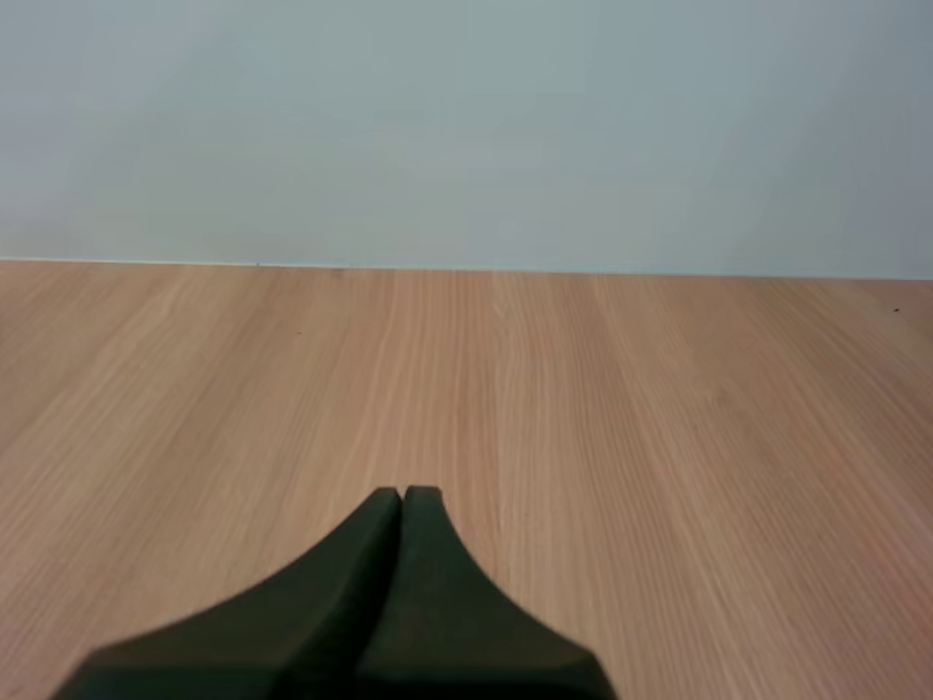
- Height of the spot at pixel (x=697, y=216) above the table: 5.2 cm
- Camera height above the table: 22.4 cm
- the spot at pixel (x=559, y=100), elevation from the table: 13.9 cm
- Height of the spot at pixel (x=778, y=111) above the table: 13.6 cm
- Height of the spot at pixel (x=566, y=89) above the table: 14.7 cm
